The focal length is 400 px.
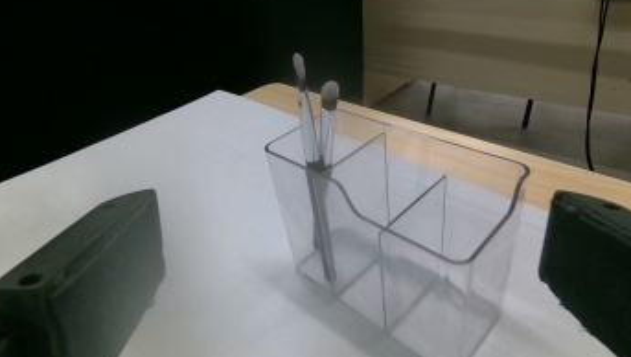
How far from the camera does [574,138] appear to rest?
1531 mm

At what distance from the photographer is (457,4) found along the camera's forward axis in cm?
133.2

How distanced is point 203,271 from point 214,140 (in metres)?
0.213

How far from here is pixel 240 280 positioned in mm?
284

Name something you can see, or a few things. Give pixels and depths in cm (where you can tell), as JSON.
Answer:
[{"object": "organizer", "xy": [438, 253]}, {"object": "sticks", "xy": [315, 142], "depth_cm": 19.9}]

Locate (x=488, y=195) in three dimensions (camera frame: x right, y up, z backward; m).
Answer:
(0.088, -0.009, -0.203)

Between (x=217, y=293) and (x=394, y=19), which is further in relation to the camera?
(x=394, y=19)

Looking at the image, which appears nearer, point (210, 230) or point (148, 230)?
point (148, 230)

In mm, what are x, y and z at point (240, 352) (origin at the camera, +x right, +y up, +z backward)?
(-45, -103, -237)

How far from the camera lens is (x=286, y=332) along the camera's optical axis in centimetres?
24.4

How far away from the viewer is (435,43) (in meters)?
1.456

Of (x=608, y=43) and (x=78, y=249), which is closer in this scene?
(x=78, y=249)

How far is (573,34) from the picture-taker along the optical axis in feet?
3.771

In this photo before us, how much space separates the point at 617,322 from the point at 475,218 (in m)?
0.149

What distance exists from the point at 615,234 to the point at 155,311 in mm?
270

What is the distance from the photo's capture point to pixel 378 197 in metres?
0.257

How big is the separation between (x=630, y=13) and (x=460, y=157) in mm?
1199

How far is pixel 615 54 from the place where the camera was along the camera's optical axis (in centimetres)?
110.6
